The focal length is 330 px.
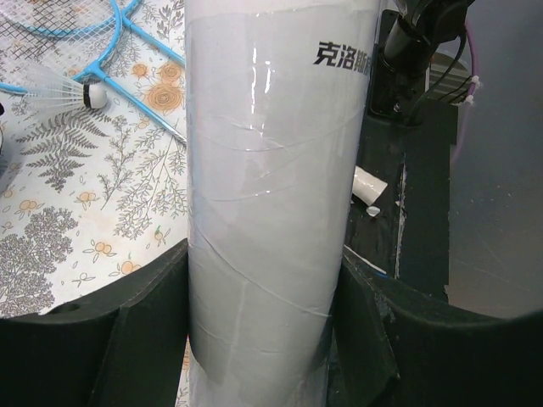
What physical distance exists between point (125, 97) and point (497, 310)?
0.48 m

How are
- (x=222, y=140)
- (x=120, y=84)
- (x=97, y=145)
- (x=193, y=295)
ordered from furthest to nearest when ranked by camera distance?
1. (x=120, y=84)
2. (x=97, y=145)
3. (x=193, y=295)
4. (x=222, y=140)

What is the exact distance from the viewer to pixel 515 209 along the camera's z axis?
38.1 centimetres

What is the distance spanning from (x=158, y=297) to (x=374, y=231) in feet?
1.00

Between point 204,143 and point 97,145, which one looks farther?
point 97,145

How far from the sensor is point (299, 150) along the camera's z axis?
0.285ft

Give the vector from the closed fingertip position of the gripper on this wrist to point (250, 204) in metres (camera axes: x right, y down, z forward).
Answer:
(-0.002, -0.018, -0.058)

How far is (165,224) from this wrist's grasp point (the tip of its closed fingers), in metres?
0.22

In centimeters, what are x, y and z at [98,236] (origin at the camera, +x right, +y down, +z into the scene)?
(-16.9, 3.1, 33.6)

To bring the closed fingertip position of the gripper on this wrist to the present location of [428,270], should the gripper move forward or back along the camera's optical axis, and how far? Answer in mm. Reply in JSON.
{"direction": "forward", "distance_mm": 195}

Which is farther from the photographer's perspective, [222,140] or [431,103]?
[431,103]

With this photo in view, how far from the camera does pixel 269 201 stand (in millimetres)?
90

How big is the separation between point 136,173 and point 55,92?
0.12 meters

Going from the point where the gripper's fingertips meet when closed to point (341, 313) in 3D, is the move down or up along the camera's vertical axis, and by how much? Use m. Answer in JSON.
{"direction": "down", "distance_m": 0.021}

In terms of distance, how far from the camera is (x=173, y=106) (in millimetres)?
405

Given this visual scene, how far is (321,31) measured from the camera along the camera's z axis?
0.262 feet

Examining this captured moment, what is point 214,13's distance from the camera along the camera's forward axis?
84 mm

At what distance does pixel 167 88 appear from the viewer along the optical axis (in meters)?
0.41

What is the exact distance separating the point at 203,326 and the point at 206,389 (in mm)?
25

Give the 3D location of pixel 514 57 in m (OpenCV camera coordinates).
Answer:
(0.364, -0.218, 0.480)

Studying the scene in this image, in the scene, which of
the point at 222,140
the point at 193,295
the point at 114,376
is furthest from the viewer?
the point at 193,295

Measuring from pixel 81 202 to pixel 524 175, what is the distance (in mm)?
515

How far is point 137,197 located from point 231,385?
0.29 meters

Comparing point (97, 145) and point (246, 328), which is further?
point (97, 145)

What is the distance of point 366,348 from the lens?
9.3cm

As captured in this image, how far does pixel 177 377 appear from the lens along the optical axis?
120 mm

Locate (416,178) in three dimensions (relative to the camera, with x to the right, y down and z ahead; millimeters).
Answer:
(177, -33, 388)
